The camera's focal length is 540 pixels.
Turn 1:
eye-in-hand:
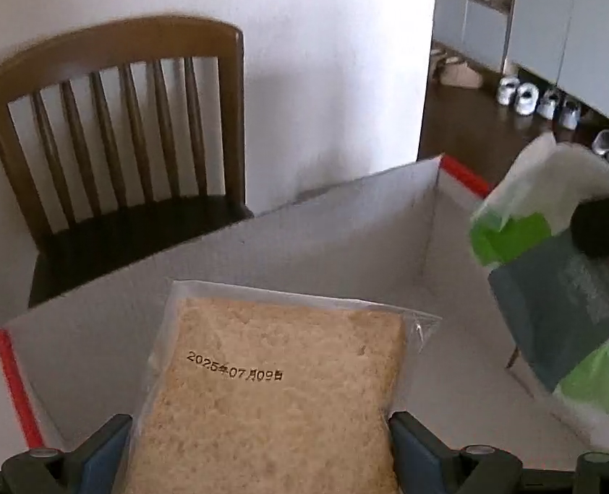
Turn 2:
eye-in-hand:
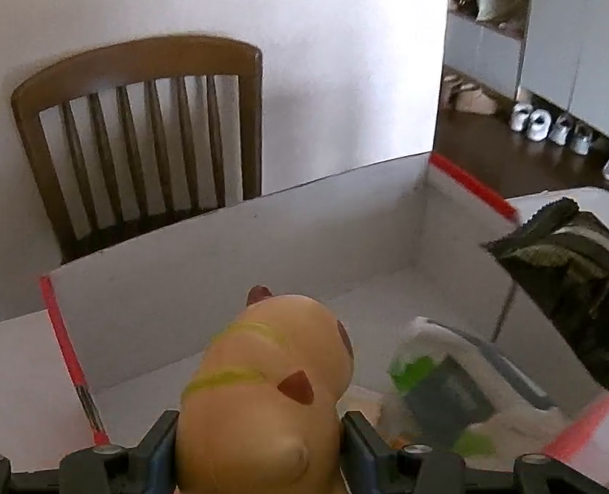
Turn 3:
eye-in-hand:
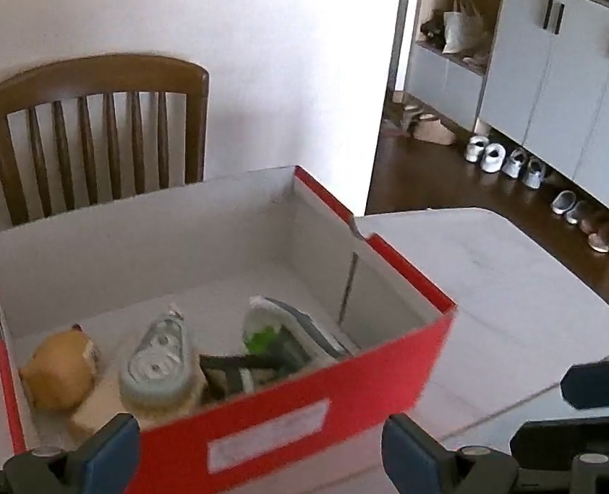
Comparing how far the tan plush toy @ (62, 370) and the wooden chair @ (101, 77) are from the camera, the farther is the wooden chair.
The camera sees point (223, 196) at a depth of 453mm.
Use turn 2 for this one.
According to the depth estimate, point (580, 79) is 2104mm from the camera.
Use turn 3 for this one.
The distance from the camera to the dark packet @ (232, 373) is 361mm.
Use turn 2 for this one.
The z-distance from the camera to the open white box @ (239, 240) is 329mm.
